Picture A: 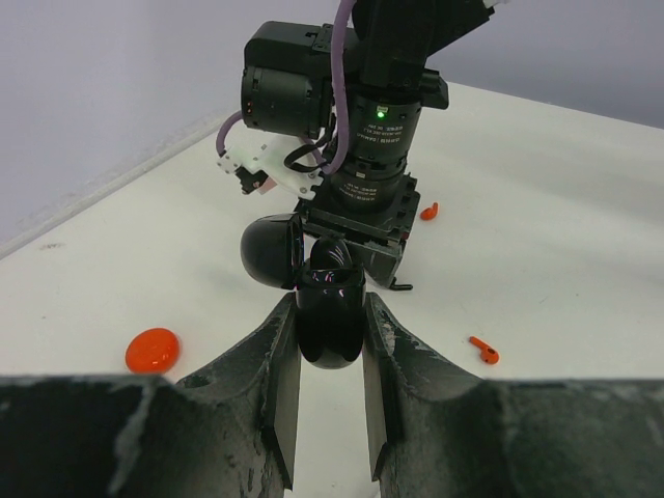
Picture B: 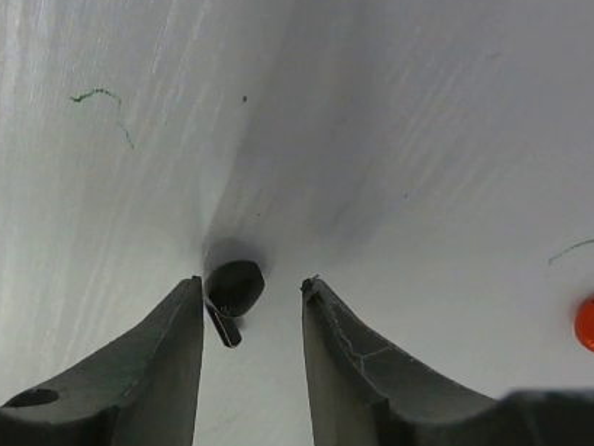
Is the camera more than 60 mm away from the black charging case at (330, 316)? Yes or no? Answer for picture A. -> yes
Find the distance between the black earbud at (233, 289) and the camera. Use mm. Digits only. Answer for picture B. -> 153
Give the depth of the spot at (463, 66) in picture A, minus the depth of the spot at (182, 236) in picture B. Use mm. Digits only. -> 630
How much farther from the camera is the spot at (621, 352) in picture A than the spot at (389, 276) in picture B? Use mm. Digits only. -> 185
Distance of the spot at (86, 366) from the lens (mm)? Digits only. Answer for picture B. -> 86
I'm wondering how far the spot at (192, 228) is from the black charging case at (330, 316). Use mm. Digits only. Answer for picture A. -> 446
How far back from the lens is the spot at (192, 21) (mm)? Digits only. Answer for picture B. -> 116
